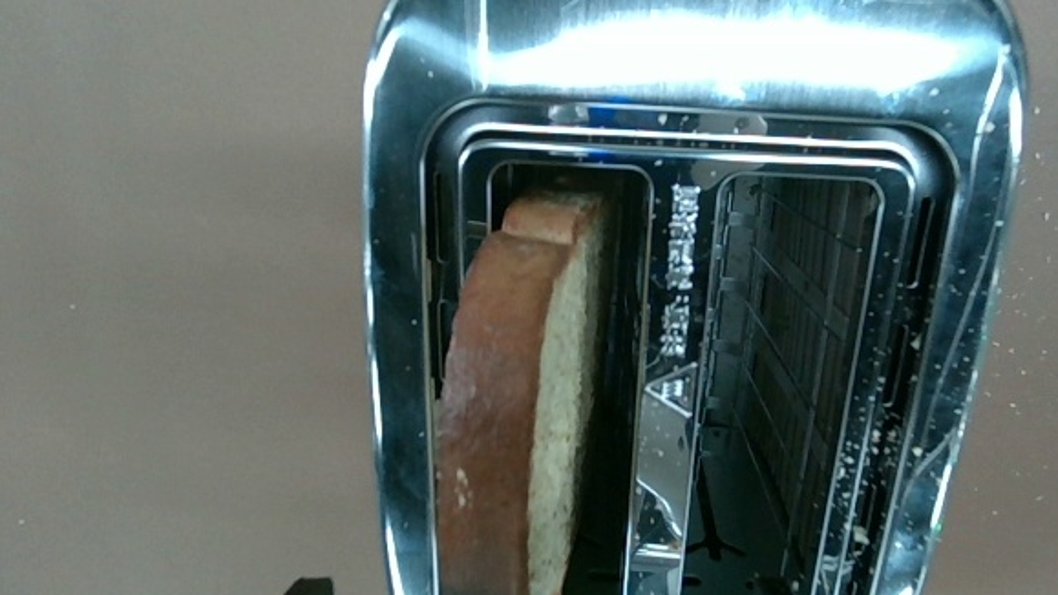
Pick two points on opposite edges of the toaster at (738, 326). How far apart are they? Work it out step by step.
Real size ≈ 14.6 cm
Opposite edges: (369, 323), (985, 329)
Apparent size = √((985 − 369)² + (329 − 323)²) = 616 px
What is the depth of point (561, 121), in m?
0.15
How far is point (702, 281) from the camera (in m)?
0.16
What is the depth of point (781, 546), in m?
0.23
